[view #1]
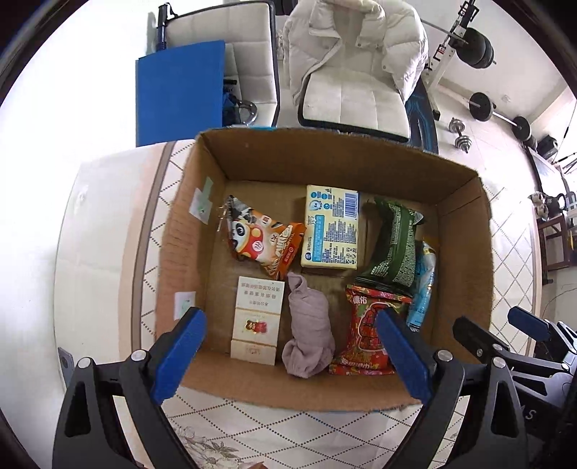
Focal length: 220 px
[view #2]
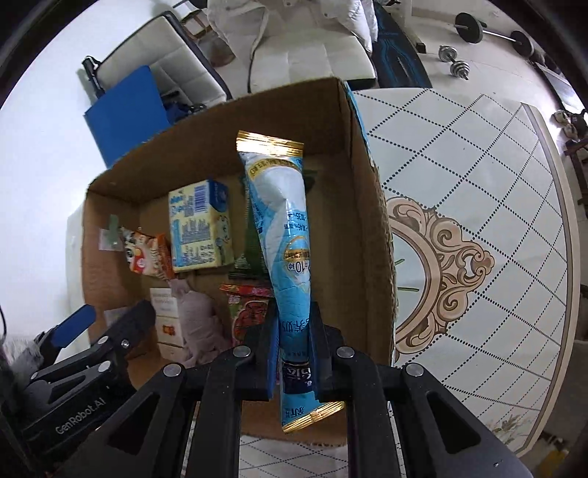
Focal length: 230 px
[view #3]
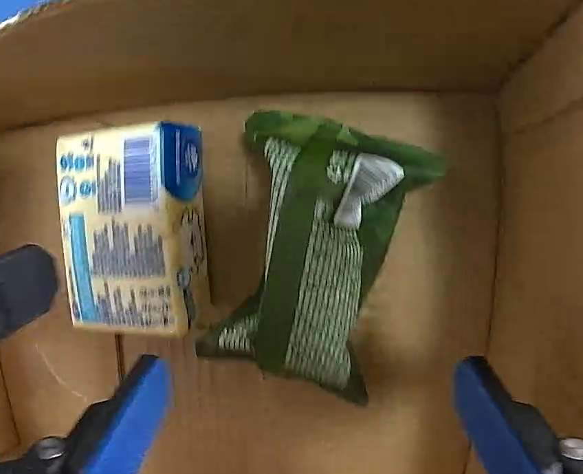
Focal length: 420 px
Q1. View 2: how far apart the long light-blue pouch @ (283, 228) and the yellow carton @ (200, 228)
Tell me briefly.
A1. Straight line: 143 millimeters.

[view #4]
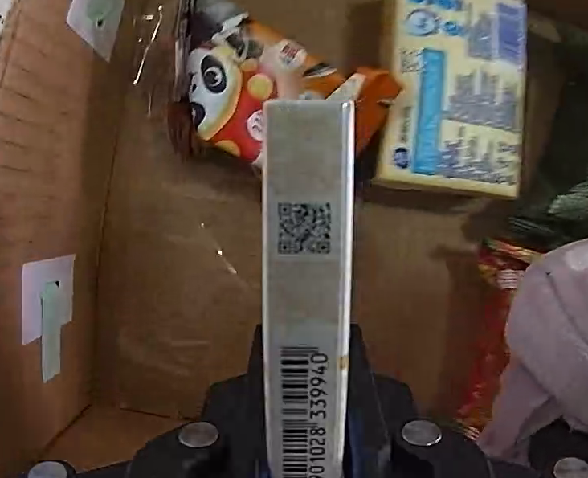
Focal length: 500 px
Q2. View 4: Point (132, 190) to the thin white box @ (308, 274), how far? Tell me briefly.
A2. Just about 167 millimeters.

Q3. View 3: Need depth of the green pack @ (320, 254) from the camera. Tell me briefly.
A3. The depth is 150 millimeters.

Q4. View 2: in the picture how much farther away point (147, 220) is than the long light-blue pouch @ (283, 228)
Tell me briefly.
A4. Depth difference is 189 millimeters.

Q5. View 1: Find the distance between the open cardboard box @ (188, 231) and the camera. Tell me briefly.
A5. The camera is 215 millimeters from the open cardboard box @ (188, 231).

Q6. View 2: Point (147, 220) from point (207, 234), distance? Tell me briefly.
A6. About 156 millimeters.

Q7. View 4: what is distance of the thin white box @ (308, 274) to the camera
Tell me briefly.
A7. Roughly 71 millimeters.

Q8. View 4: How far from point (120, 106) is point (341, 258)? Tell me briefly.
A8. The distance is about 175 millimeters.

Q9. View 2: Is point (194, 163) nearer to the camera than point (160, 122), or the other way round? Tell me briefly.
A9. Point (194, 163), it seems.

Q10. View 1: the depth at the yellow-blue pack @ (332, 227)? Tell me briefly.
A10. Maybe 236 millimeters.

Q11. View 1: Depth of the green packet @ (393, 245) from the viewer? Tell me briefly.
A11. Close to 229 millimeters.

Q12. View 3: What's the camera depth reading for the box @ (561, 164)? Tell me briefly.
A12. Its depth is about 108 millimeters.

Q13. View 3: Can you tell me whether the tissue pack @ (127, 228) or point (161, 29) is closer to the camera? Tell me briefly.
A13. Point (161, 29) is closest.

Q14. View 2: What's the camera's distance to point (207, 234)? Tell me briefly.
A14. The depth is 214 millimeters.

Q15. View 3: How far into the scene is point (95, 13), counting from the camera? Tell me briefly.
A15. Looks like 100 millimeters.

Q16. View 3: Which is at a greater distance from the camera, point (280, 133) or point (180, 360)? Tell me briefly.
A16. I think point (180, 360).

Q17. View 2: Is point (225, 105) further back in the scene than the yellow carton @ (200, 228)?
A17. No.

